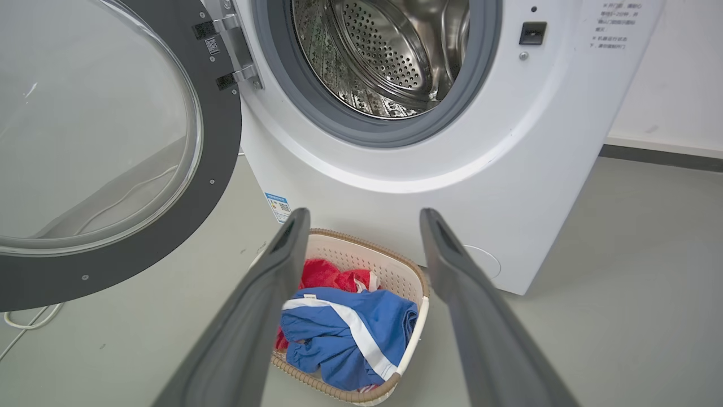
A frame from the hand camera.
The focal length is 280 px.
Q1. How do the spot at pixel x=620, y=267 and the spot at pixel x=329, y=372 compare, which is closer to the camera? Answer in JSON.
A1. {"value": "spot at pixel x=329, y=372"}

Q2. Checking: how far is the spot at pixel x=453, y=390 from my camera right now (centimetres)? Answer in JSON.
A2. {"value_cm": 46.2}

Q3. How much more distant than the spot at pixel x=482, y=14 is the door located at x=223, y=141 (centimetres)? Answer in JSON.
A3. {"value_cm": 17.1}

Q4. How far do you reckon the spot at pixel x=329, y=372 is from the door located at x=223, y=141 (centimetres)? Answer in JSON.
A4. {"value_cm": 41.4}

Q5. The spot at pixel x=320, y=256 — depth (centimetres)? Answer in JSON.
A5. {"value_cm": 60.2}

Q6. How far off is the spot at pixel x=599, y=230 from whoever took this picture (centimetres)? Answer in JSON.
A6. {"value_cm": 64.8}

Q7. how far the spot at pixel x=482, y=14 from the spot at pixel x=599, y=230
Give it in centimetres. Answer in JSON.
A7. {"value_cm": 63.2}

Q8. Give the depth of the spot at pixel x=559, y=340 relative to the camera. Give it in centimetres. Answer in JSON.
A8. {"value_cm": 49.3}

